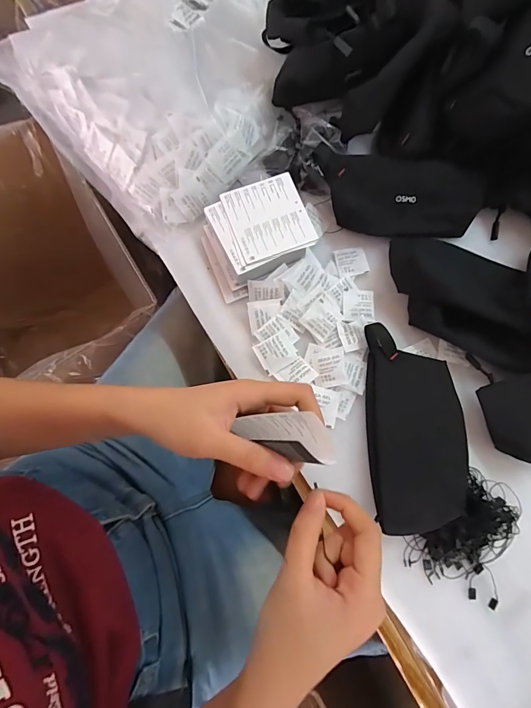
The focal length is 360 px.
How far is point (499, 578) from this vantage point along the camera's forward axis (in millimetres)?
350

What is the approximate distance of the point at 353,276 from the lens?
1.471ft

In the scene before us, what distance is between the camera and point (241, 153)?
0.473 meters

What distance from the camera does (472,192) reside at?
433 millimetres

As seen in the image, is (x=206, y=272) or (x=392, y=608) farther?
(x=206, y=272)

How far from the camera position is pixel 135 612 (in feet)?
1.137

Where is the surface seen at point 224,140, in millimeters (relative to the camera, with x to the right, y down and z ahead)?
(-44, -266, 462)

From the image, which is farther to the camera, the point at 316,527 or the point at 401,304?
the point at 401,304

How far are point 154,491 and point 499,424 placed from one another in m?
0.391

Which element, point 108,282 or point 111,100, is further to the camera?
point 108,282

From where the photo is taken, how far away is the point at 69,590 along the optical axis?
0.311 m

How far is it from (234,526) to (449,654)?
0.265m

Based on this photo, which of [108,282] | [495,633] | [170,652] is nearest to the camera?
[495,633]

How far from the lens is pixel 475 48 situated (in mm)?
385

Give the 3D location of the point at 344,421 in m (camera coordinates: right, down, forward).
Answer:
(0.094, 0.075, 0.401)

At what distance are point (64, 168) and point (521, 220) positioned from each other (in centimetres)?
83.2

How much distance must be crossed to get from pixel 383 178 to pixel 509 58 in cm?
17.0

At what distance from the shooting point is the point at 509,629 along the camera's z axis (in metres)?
0.338

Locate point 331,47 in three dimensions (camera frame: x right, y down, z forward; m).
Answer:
(0.081, -0.354, 0.412)

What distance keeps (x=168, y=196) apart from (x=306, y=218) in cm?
17.4

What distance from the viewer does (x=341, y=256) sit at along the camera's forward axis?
1.497 ft

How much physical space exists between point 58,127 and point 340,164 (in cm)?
38.1

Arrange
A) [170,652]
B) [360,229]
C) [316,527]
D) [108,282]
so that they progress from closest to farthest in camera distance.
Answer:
[316,527] < [170,652] < [360,229] < [108,282]
